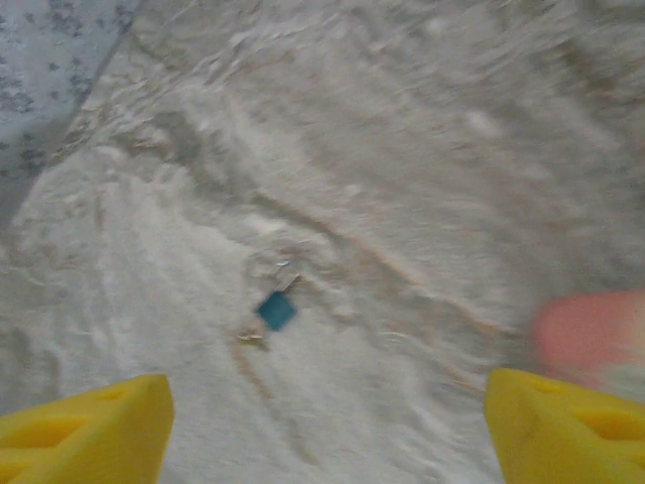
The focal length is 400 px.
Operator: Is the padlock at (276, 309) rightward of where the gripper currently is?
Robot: no
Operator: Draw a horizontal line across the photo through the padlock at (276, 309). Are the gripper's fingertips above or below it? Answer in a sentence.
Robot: In the photo, the gripper's fingertips are below the padlock at (276, 309).
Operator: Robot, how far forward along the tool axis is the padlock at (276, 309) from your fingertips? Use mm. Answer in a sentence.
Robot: For the fingertips to be even with the padlock at (276, 309), the arm must advance 186 millimetres.
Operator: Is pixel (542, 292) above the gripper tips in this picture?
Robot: Yes.
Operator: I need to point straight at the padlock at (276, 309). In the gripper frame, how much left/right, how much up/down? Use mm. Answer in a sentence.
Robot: To center the padlock at (276, 309) on the tool axis, the gripper moves 37 millimetres left and 106 millimetres down.
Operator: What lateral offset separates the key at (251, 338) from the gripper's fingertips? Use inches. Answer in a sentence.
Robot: The side-to-side move that centers the gripper on the key at (251, 338) is 2.3 inches left.
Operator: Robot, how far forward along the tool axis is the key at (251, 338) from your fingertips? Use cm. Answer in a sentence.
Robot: Looking down the gripper's axis, the fingertips are behind the key at (251, 338) by 18.0 centimetres.
